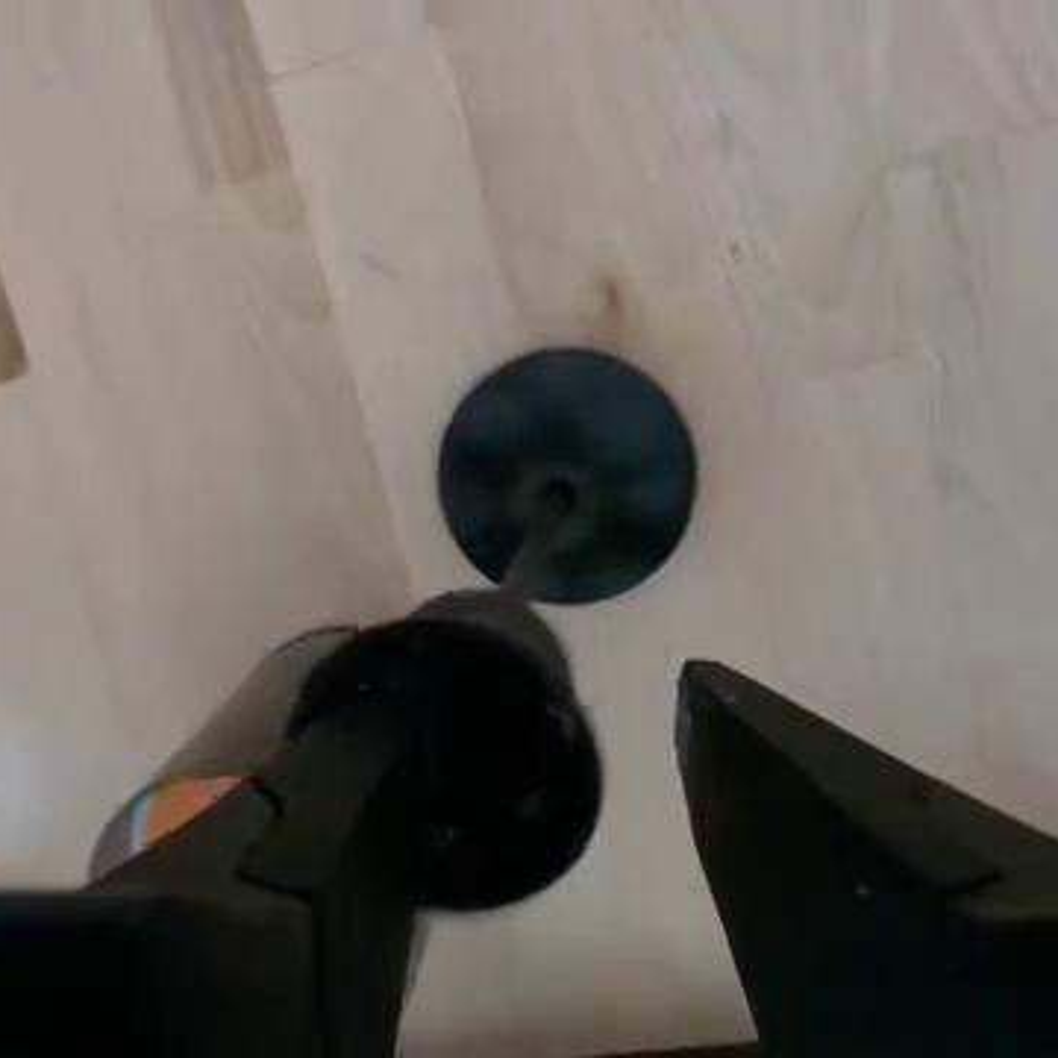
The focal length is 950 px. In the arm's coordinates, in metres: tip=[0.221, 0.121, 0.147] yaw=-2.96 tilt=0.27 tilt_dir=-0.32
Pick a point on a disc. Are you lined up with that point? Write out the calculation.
Disc: at (565, 430)
Spot straight below the gripper: (551, 699)
Gap right in the image ~ -0.018 m
Gap up in the image ~ 0.014 m
Image right, in the arm's axes = (cos(yaw), sin(yaw)) = (cos(-2.96), sin(-2.96)) = (-0.984, -0.181)
Image up, in the arm's axes = (-sin(yaw), cos(yaw)) = (0.181, -0.984)
Move = gap right * image right + gap up * image up = -0.018 * (-0.984, -0.181) + 0.014 * (0.181, -0.984) = (0.020, -0.011) m
Target = tip + move = (0.221, 0.121) + (0.020, -0.011) = (0.241, 0.110) m
Distance to move = sqrt(0.020**2 + (-0.011)**2) = 0.023 m
Lined up (within 0.02 m)? 0.023 >= 0.02, so no
